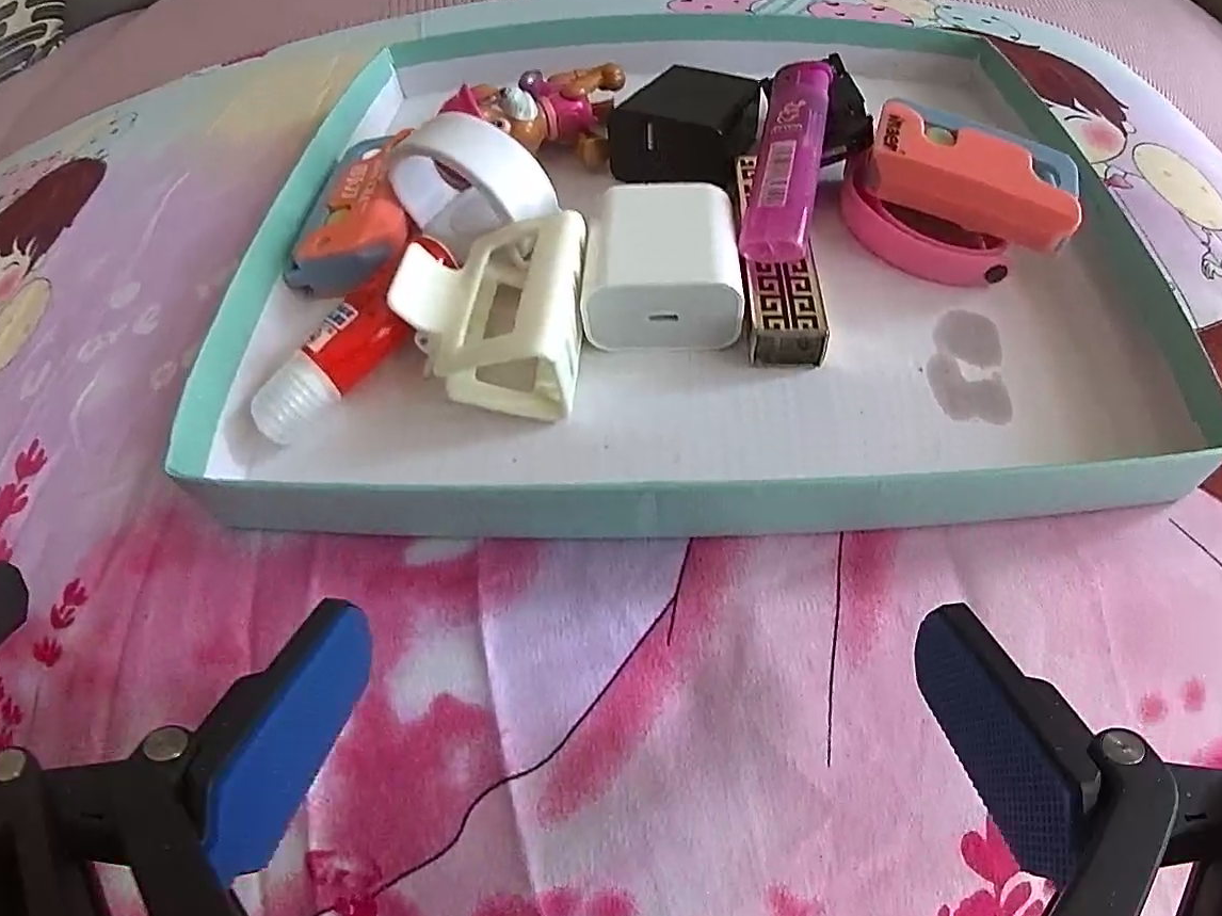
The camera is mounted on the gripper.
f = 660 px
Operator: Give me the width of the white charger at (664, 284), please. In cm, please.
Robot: roughly 4.0 centimetres
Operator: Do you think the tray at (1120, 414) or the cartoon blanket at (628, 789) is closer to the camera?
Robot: the cartoon blanket
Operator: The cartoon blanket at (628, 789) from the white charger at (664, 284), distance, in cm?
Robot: roughly 11.9 centimetres
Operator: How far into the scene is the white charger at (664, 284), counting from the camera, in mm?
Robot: roughly 162 millimetres
